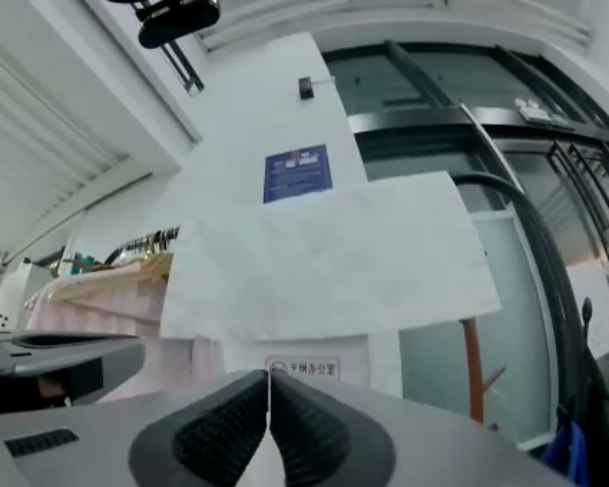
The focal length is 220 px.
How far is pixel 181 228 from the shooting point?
435 mm

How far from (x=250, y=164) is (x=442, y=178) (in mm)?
958

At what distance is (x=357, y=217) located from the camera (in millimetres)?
344

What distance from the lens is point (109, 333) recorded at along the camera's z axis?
9.24 inches

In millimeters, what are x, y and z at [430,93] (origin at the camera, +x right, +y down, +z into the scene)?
(1207, -1399, 1750)

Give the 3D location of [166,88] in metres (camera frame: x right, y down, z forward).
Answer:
(-0.802, -0.992, 1.039)

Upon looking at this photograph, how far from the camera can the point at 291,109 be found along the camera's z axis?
127.1 cm

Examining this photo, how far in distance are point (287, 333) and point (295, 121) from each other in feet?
4.069

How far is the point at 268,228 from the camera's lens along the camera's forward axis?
0.368 metres

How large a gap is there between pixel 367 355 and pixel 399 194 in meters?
0.507

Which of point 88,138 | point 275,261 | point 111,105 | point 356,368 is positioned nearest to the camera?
point 275,261

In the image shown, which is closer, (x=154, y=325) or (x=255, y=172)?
(x=154, y=325)

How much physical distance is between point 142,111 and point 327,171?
110.8 centimetres

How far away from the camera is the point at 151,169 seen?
1.251 meters

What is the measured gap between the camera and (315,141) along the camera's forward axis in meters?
1.070

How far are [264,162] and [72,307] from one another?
40.25 inches

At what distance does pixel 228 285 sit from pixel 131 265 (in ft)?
0.644

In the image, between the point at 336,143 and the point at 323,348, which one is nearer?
the point at 323,348

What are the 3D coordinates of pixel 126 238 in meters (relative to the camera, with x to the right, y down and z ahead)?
(-1.115, -0.055, 1.105)

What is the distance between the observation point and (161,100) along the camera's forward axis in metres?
1.082

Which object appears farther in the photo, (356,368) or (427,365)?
(427,365)

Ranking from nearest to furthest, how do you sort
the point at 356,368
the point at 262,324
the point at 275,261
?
1. the point at 262,324
2. the point at 275,261
3. the point at 356,368

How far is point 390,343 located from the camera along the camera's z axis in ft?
2.013
